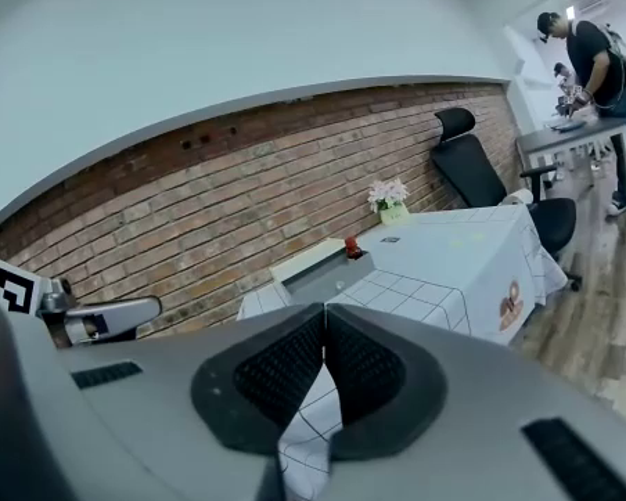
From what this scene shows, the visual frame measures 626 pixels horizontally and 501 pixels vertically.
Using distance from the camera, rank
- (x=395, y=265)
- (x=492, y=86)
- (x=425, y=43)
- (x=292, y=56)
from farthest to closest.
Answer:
(x=492, y=86)
(x=425, y=43)
(x=292, y=56)
(x=395, y=265)

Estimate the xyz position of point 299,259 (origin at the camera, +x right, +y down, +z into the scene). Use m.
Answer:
(-0.044, 0.031, 0.712)

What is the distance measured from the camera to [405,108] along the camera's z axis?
987mm

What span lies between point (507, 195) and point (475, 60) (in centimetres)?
133.3

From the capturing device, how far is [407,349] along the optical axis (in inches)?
2.75

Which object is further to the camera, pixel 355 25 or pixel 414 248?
pixel 355 25

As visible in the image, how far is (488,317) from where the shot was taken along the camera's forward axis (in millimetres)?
386

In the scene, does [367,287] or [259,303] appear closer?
[367,287]

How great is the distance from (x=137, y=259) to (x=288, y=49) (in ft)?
3.412

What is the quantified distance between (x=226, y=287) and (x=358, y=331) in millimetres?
803

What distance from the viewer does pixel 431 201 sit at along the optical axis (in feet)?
3.597

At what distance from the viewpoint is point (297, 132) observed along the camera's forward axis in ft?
2.668

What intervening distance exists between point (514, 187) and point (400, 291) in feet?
7.231

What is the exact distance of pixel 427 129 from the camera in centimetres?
105.3

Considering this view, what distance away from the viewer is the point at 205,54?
523 mm

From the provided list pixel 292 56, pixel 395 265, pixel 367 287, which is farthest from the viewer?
pixel 292 56

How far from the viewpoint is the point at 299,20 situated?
60.1cm

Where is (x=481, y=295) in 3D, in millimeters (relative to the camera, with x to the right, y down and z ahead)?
(336, 106, 360)

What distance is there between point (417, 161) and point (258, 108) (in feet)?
2.964

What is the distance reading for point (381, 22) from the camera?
732 mm

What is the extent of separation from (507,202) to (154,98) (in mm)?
1784

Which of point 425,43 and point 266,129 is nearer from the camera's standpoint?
point 266,129

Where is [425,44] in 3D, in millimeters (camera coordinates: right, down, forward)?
(755, -1321, 851)
